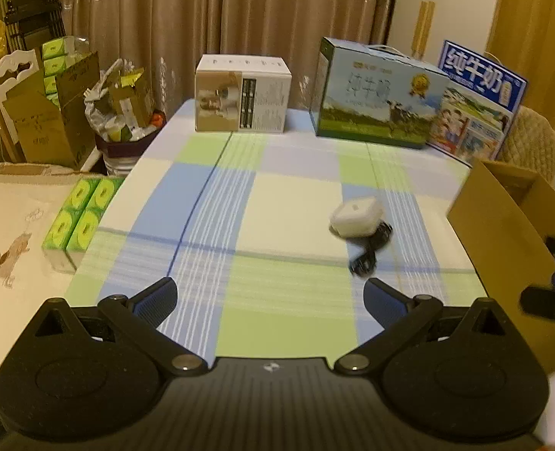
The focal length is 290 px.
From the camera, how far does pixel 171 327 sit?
269 millimetres

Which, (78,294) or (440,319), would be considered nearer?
(440,319)

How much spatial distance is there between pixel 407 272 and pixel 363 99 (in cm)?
35.4

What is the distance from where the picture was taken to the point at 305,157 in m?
0.520

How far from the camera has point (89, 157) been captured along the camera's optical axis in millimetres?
961

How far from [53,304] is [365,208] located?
34.9 centimetres

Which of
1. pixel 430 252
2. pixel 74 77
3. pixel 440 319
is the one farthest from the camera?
pixel 74 77

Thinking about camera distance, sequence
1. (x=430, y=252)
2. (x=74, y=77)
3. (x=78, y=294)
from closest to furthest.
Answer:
(x=78, y=294) < (x=430, y=252) < (x=74, y=77)

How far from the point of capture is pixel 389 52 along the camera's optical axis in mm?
492

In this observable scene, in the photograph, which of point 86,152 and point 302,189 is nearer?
point 302,189

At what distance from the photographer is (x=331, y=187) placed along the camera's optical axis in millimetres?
464

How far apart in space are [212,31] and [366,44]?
0.757 metres

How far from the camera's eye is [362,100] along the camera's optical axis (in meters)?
0.520

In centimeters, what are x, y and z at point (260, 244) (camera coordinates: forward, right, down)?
(36.4, -2.2, 2.4)

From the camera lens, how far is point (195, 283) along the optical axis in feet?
1.024

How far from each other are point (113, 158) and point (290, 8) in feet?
3.551

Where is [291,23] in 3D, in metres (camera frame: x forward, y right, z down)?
(1.175, 0.074, -1.009)

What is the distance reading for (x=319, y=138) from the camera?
1.888 feet

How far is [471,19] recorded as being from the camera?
50.9cm

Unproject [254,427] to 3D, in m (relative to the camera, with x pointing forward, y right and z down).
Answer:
(0.043, -0.004, 0.037)

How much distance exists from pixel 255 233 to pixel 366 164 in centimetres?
28.4

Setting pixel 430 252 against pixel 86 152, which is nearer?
pixel 430 252

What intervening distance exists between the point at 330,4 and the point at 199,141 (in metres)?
1.111
